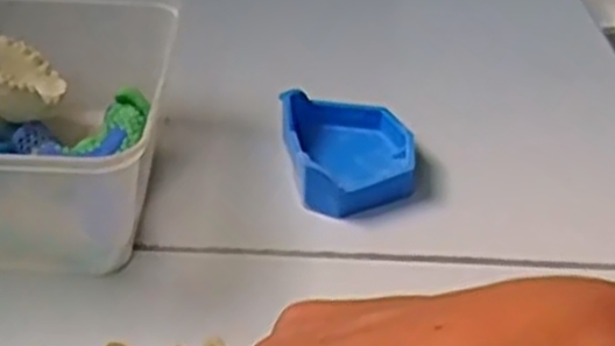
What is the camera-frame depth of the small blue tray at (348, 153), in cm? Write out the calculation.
Edges: (287, 153), (417, 153)
Real size parallel to the image plane ≈ 6.7 cm
Apparent size = 417 − 287 = 130 px
Focal length ≈ 930 px
Distance from the camera = focal length × real size / apparent size = 930 × 6.7 / 130 = 47.9 cm
